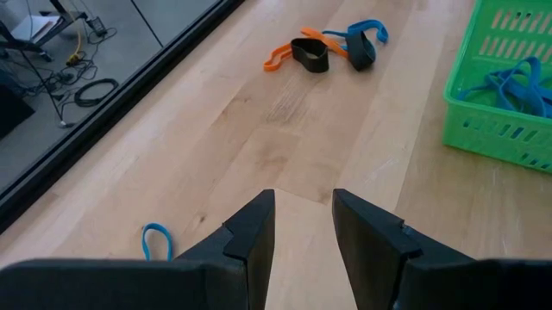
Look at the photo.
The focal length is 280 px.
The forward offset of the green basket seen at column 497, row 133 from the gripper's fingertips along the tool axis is 8.6 cm.
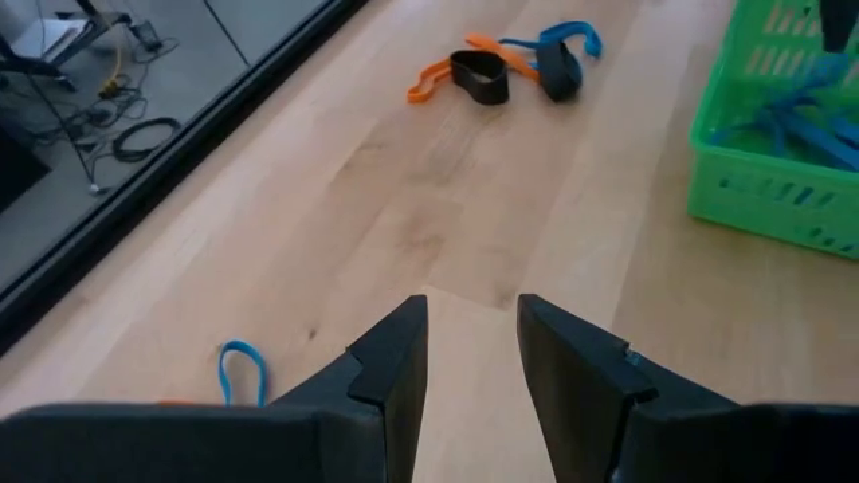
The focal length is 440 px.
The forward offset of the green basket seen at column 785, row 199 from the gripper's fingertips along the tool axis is 8.4 cm.
